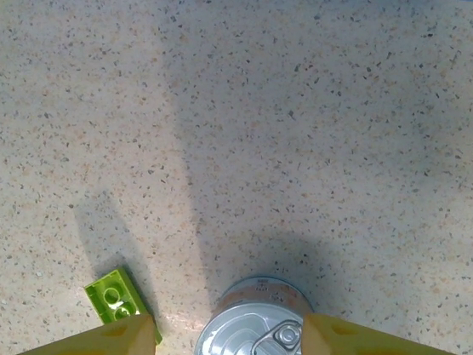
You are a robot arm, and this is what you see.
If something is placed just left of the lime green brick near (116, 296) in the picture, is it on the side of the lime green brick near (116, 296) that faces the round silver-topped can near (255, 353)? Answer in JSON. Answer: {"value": "no"}
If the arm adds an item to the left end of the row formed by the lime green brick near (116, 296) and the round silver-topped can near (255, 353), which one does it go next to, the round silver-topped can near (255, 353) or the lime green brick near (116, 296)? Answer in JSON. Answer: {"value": "the lime green brick"}
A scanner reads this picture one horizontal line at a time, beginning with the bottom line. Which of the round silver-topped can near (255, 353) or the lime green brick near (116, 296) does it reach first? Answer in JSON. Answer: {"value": "the round silver-topped can"}
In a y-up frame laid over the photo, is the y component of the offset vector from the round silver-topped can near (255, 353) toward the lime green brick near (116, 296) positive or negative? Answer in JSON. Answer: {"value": "positive"}
